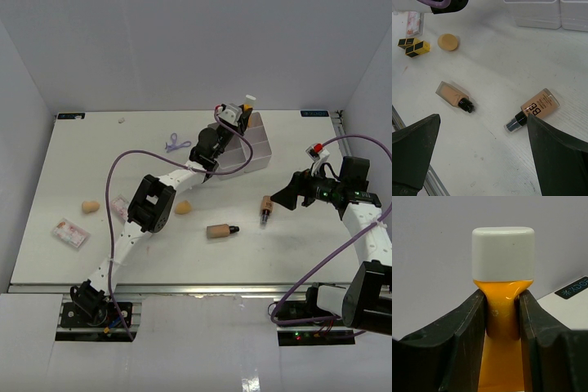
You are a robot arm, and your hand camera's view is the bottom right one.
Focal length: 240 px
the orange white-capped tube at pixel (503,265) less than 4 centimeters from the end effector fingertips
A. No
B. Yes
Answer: B.
